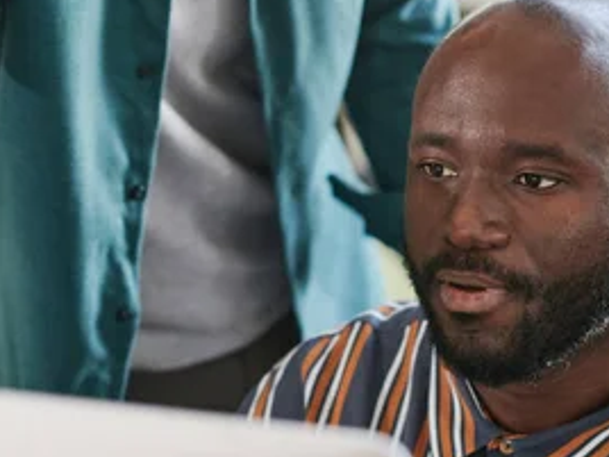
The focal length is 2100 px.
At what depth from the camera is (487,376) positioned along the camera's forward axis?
1.32 meters

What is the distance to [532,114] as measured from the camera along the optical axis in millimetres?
1307

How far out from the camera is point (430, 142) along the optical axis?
134cm

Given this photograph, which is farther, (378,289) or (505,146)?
(378,289)

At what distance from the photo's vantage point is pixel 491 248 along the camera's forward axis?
1302 millimetres

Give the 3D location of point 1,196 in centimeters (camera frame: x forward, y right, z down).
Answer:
(164, -24, -2)

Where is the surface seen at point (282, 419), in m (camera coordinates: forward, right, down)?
(1.51, -0.02, 0.14)

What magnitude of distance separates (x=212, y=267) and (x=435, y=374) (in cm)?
33

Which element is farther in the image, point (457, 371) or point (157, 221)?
point (157, 221)

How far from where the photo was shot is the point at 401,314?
5.08ft

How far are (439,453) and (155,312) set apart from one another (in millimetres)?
403

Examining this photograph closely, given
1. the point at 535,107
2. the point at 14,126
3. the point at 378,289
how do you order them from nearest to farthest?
the point at 535,107 → the point at 14,126 → the point at 378,289

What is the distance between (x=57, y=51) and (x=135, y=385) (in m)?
0.33

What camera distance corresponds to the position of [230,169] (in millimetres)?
1722

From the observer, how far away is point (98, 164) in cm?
164

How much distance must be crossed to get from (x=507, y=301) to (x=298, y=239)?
45 centimetres

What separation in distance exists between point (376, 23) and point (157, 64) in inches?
9.8

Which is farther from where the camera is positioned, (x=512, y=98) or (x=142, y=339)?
(x=142, y=339)

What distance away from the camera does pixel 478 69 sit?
1328mm

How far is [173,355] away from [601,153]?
21.3 inches

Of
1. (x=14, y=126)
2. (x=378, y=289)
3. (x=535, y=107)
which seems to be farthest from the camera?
(x=378, y=289)

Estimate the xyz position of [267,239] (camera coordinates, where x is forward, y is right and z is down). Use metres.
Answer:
(1.76, -0.03, 0.01)

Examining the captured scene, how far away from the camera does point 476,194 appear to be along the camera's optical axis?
4.31 ft
